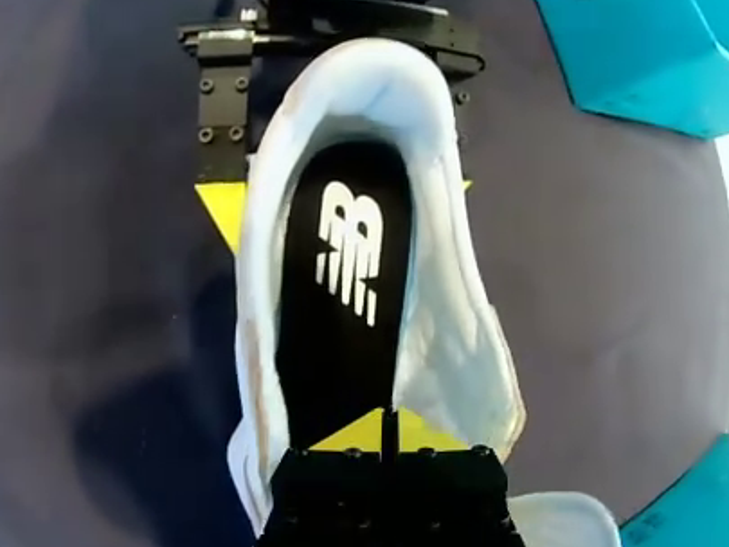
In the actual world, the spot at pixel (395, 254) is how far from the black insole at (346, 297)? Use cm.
2.7
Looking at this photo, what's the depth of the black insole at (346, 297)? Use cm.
15.9
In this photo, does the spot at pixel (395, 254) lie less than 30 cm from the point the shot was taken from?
yep
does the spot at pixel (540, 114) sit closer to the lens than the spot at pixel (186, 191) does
nope
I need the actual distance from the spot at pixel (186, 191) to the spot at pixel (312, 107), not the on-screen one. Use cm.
11.4
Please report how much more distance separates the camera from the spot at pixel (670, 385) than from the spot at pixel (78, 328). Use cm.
11.1
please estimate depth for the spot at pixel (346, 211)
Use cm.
15.8
